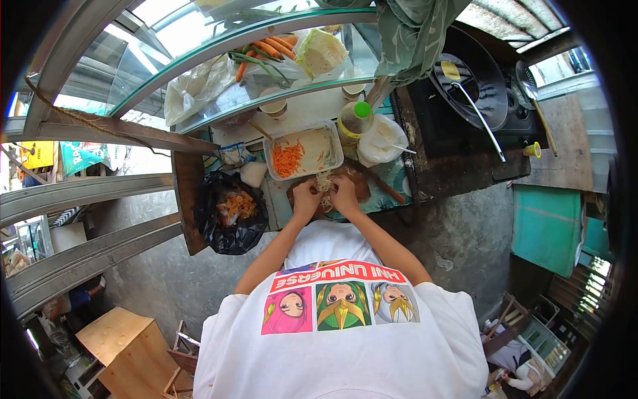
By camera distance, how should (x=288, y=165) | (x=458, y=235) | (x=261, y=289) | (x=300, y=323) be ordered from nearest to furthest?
(x=300, y=323), (x=261, y=289), (x=288, y=165), (x=458, y=235)

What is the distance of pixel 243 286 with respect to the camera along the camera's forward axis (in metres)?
0.366

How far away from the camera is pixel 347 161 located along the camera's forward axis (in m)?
0.573

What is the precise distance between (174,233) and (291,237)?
12.21 inches

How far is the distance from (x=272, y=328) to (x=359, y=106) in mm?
382

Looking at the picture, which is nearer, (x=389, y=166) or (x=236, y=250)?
(x=236, y=250)

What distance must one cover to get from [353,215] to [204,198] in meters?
0.405

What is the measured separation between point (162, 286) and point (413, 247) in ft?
7.637

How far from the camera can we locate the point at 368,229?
0.434 m

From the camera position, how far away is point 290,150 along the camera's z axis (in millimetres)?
568

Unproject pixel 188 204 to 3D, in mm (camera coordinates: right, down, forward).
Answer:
(-343, -2, 499)

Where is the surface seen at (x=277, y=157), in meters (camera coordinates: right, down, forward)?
(-0.095, -0.135, 0.565)

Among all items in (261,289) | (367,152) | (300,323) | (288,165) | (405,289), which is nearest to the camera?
(300,323)

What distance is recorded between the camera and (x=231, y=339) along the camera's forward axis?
7.75 inches

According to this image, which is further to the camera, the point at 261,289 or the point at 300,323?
the point at 261,289

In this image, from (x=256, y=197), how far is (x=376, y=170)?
0.361 m

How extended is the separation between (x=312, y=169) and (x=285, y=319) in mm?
433

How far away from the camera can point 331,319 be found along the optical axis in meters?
0.221

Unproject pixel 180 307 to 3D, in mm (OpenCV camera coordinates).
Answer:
(-1305, 1019, 1556)

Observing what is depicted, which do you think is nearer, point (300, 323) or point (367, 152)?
point (300, 323)

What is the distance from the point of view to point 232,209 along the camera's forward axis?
58.0cm

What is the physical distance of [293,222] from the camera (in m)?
0.470

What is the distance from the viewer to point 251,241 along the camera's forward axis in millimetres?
539
